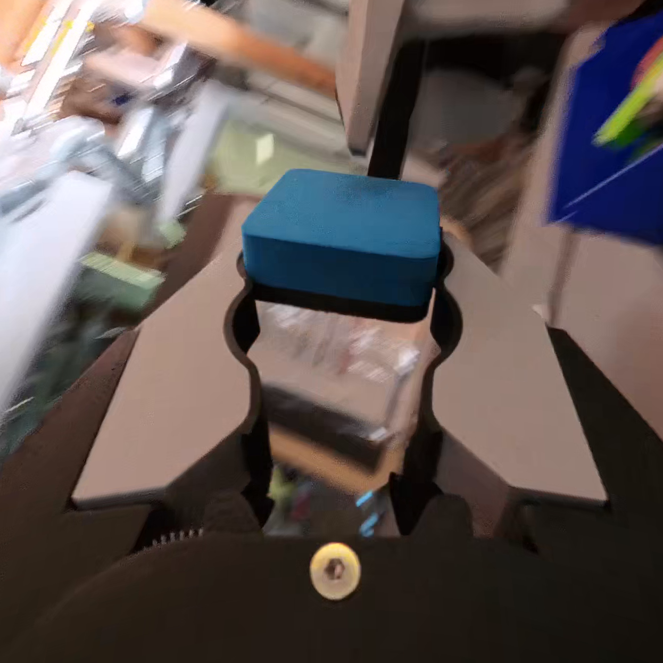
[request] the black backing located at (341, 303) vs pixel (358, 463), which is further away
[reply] My answer is pixel (358, 463).
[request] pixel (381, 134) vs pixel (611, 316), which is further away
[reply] My answer is pixel (611, 316).
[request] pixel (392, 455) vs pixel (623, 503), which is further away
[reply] My answer is pixel (392, 455).
